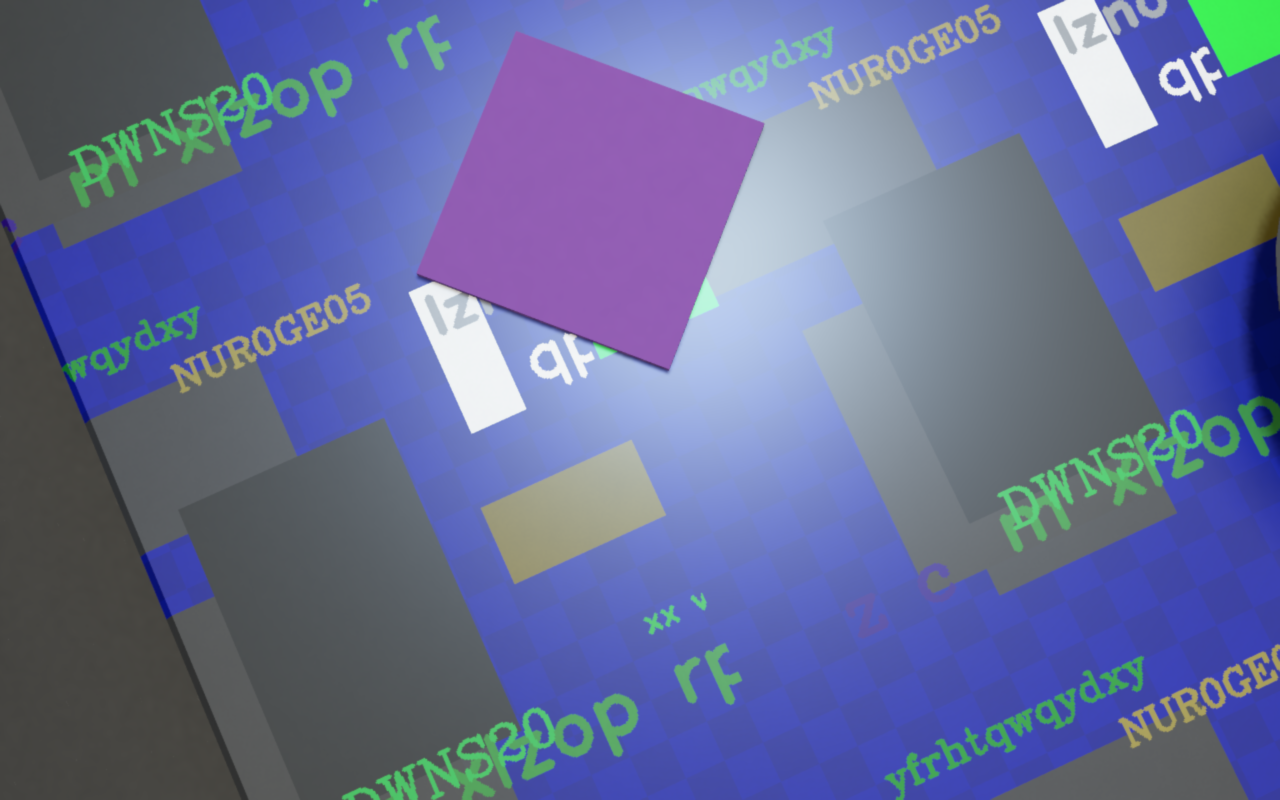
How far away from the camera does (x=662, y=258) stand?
445mm

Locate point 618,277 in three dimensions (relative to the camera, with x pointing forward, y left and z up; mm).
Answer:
(444, 5, 29)

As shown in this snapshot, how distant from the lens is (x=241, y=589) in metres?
0.436

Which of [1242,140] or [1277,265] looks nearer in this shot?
[1277,265]

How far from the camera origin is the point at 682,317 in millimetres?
443

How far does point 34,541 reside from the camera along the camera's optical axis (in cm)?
86.2

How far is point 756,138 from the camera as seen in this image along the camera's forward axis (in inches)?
17.68

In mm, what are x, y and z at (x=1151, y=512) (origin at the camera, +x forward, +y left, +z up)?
(438, -120, -26)

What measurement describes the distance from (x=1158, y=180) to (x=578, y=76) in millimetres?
142

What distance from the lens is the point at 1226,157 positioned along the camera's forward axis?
0.451m

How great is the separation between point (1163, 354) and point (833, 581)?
96 mm

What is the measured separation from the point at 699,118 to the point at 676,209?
2.3 centimetres

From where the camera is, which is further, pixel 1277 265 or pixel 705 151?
pixel 705 151

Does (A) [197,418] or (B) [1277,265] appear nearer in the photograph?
(B) [1277,265]

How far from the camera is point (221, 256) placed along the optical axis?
0.447m

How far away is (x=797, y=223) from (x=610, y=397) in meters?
0.062

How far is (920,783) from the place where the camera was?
0.429 meters

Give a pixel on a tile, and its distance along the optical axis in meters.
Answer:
(591, 200), 0.447 meters
